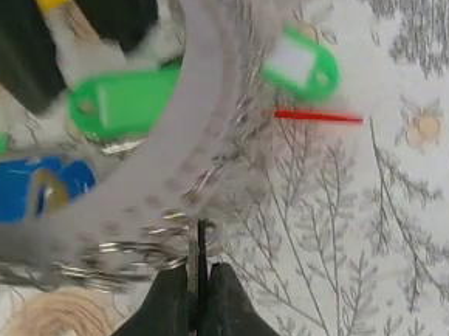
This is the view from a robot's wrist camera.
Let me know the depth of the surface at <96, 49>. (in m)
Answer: From the lens, the surface at <96, 49> is about 0.214 m away.
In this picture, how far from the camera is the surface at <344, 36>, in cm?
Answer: Measured from the camera, the surface at <344, 36> is 23.7 cm away.
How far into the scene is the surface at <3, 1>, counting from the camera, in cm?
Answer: The camera is separated from the surface at <3, 1> by 7.2 cm.
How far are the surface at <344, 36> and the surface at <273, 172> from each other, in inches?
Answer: As the crow flies, the surface at <344, 36> to the surface at <273, 172> is 2.4 in.
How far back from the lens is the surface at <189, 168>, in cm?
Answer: Measured from the camera, the surface at <189, 168> is 15.1 cm away.
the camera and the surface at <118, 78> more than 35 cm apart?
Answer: no
